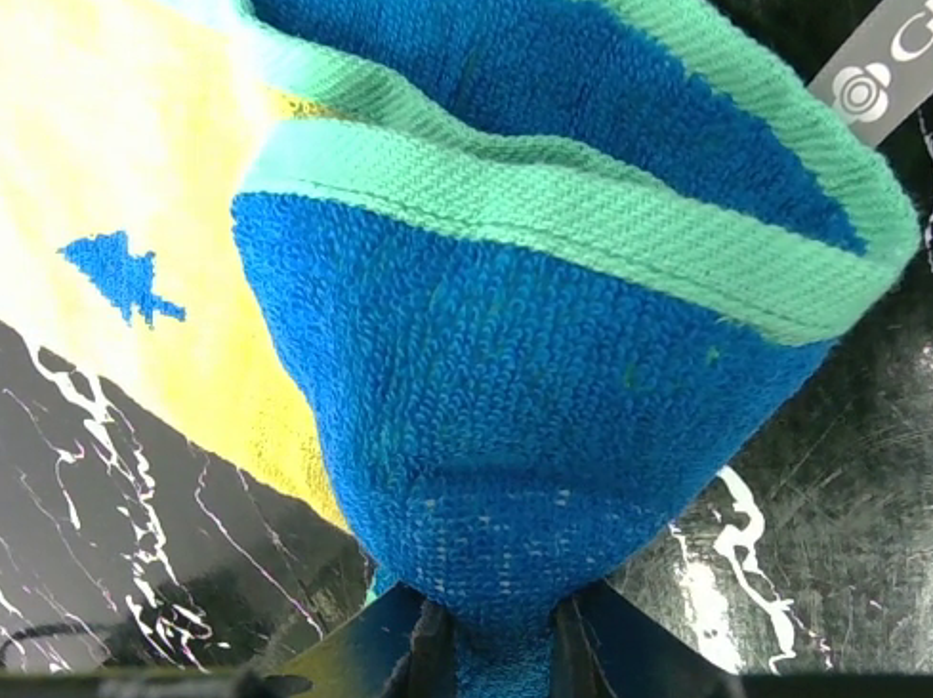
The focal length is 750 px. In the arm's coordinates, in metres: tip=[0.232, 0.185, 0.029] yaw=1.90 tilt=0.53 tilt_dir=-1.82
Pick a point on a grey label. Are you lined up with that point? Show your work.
Grey label: pixel (930, 29)
Where the gripper would land: (545, 488)
Offset right in the picture ≈ 0.052 m
Offset up in the picture ≈ 0.091 m
Picture right, in the arm's axes = (cos(yaw), sin(yaw)) = (cos(1.90), sin(1.90)) = (-0.323, 0.946)
Picture up, in the arm's axes = (-sin(yaw), cos(yaw)) = (-0.946, -0.323)
Move = offset right · picture right + offset up · picture up = 0.052 · (-0.323, 0.946) + 0.091 · (-0.946, -0.323) = (-0.103, 0.020) m
Goal = tip + move = (0.232, 0.185) + (-0.103, 0.020) = (0.129, 0.205) m
Distance to move = √((-0.103)² + 0.020²) = 0.105 m
Lined up (within 0.02 m)? 0.105 ≥ 0.02, so no
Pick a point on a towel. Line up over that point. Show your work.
Towel: pixel (500, 248)
Where the gripper would land: (545, 488)
Offset right in the picture ≈ 0.015 m (measured in the arm's xy plane; from this camera angle, the point appears left of the landing spot)
Offset up in the picture ≈ 0.072 m
Picture right, in the arm's axes = (cos(yaw), sin(yaw)) = (cos(1.90), sin(1.90)) = (-0.323, 0.946)
Picture up, in the arm's axes = (-sin(yaw), cos(yaw)) = (-0.946, -0.323)
Move = offset right · picture right + offset up · picture up = 0.015 · (-0.323, 0.946) + 0.072 · (-0.946, -0.323) = (-0.073, -0.009) m
Goal = tip + move = (0.232, 0.185) + (-0.073, -0.009) = (0.159, 0.176) m
Distance to move = √((-0.073)² + (-0.009)²) = 0.074 m
Lined up before moving (within 0.02 m)? 0.074 ≥ 0.02, so no
